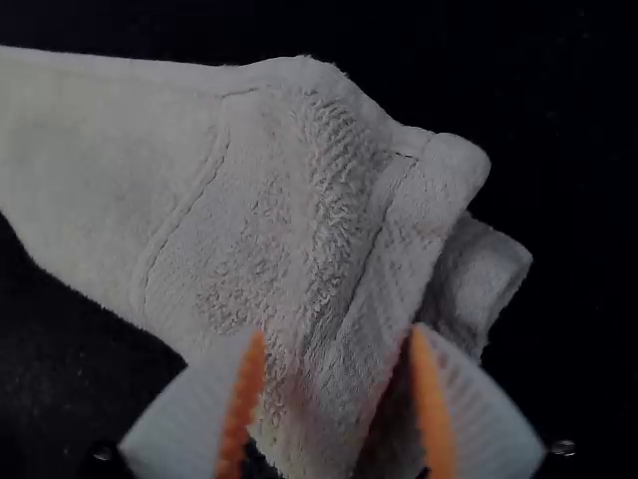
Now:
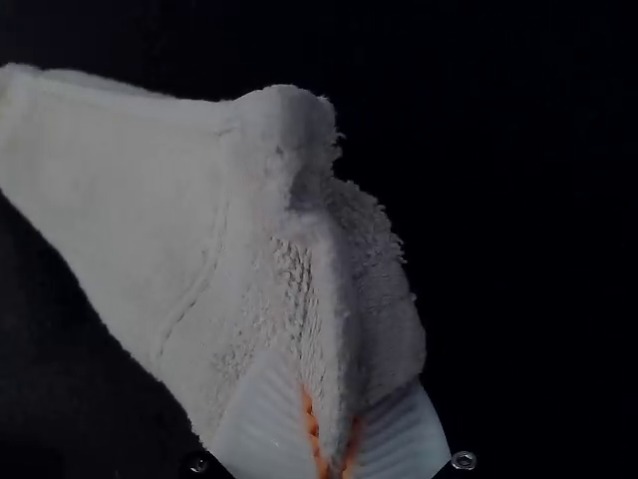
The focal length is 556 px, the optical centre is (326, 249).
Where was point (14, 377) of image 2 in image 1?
out of view
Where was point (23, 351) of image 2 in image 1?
out of view
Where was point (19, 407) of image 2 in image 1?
out of view
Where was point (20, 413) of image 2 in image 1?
out of view
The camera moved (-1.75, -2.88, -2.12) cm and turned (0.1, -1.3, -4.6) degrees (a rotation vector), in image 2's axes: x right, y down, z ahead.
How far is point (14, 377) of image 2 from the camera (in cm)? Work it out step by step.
Same point in image 1: out of view, so can't triangulate
Depth ≈ 30.7 cm
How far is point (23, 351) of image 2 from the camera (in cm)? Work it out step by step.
Same point in image 1: out of view, so can't triangulate
Depth ≈ 30.5 cm
